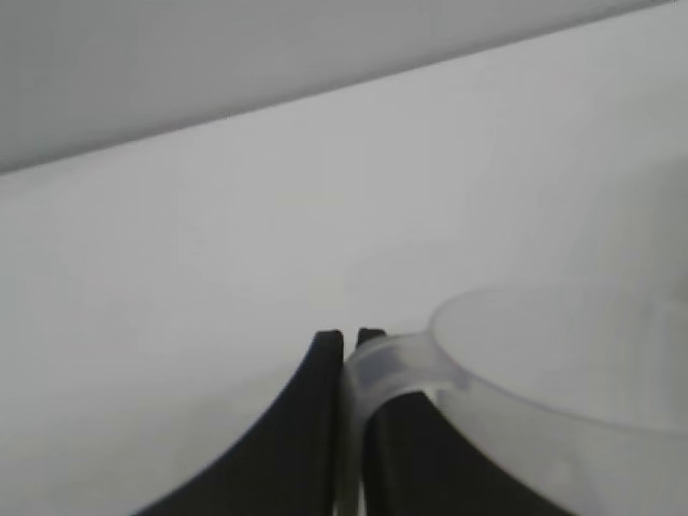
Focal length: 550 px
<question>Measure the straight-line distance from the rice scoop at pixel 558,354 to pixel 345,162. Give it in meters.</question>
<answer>About 0.16 meters apart.</answer>
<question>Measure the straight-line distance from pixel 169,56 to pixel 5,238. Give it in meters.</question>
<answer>About 0.14 meters apart.</answer>
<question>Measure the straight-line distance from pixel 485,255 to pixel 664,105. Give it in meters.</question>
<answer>About 0.18 meters apart.</answer>
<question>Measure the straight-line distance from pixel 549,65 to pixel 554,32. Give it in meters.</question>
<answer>About 0.05 meters apart.</answer>
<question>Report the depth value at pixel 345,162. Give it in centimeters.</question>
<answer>Looks like 33 centimeters.</answer>
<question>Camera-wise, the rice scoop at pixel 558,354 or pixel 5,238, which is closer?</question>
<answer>The rice scoop at pixel 558,354 is in front.</answer>
